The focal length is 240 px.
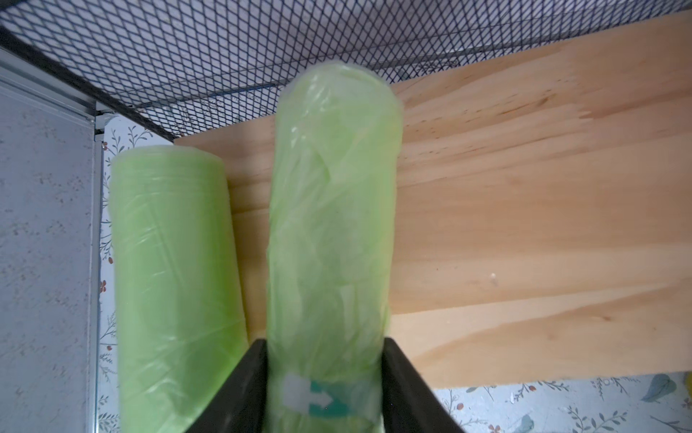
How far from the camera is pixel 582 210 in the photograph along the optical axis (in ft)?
0.348

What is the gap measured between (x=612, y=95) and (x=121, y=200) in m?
0.221

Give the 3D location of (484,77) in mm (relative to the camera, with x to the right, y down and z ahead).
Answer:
(77, -63, 119)

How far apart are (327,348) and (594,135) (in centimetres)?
14.2

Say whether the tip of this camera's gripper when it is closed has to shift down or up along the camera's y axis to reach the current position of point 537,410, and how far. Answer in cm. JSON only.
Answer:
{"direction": "down", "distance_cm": 13.4}

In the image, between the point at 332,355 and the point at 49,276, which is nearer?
the point at 332,355

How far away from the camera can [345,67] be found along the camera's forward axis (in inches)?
3.27

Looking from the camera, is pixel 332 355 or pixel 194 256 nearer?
pixel 332 355

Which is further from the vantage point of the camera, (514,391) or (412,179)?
(514,391)

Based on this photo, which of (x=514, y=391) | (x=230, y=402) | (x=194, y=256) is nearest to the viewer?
(x=230, y=402)

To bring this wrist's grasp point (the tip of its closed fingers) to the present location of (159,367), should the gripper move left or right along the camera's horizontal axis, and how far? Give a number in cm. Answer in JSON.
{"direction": "left", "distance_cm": 6.6}

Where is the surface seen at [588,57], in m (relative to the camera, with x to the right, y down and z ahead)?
(0.120, -0.068, 0.112)

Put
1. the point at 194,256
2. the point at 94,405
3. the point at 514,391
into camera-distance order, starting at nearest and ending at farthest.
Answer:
1. the point at 194,256
2. the point at 514,391
3. the point at 94,405

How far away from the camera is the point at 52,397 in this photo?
35.4 centimetres

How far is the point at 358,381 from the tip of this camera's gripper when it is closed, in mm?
23

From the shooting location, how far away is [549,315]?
105 millimetres

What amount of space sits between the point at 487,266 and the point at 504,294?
0.013 metres

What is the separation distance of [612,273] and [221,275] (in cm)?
17.1

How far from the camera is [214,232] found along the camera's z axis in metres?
0.115

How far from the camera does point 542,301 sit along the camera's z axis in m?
0.106

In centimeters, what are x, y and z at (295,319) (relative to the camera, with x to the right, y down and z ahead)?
(-1.0, 3.0, 7.5)

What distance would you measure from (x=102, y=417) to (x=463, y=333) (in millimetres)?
474

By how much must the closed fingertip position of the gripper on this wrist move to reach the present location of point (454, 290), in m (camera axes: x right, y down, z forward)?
(0.058, -0.017, 0.017)

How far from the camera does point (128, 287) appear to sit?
0.332ft

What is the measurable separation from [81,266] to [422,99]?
1.764 feet

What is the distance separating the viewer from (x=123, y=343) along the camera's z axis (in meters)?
0.100

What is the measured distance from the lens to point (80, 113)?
0.383 meters
